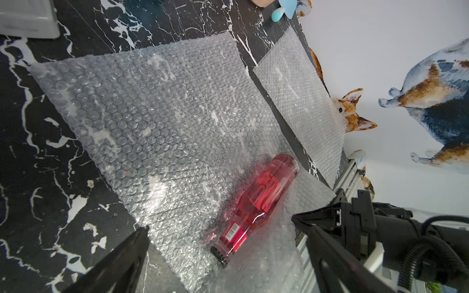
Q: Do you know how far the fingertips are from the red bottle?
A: Around 16.9 cm, I'd say.
